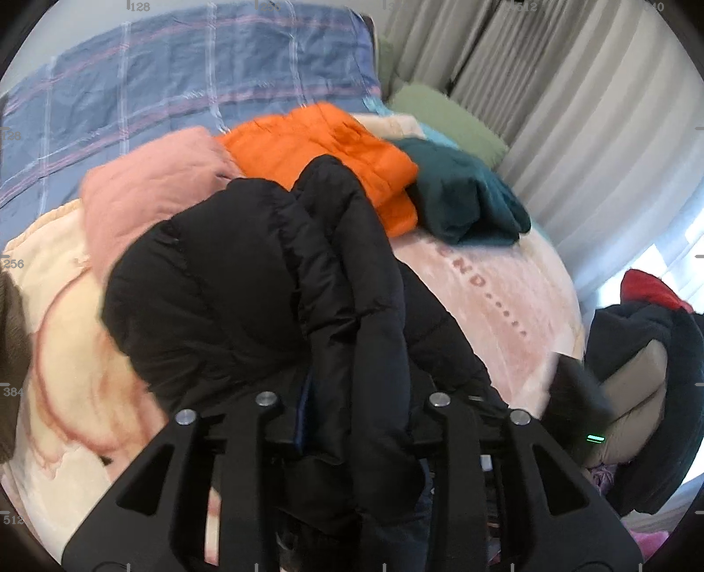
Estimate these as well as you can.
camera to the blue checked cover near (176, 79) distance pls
0.556 m
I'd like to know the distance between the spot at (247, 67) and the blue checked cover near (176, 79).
0.252 m
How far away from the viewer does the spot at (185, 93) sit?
0.591 m
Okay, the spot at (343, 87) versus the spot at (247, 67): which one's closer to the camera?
The spot at (247, 67)
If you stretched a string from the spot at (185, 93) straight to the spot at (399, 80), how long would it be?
1.020 m
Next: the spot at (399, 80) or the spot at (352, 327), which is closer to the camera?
The spot at (352, 327)
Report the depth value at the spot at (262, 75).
0.712 m
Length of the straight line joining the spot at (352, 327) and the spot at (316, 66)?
1.102 m
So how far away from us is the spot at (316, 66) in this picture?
0.801 m
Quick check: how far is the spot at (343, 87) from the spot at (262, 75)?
0.329 m
